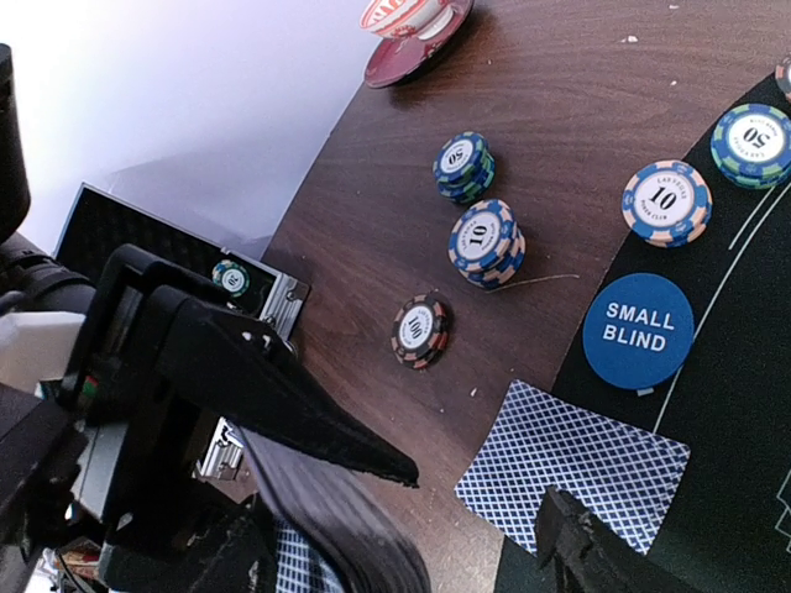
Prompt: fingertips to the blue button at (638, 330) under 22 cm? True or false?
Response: true

